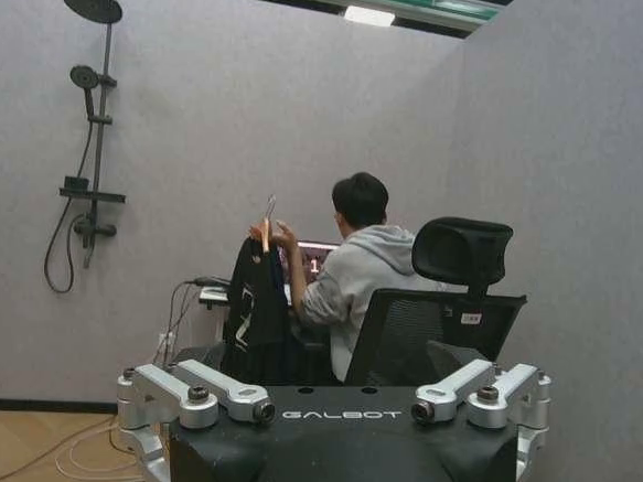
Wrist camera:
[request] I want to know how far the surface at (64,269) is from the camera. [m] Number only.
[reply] 2.06
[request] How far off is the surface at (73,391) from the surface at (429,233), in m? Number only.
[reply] 2.00
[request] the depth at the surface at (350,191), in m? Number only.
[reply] 1.42
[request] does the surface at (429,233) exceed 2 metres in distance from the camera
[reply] No.
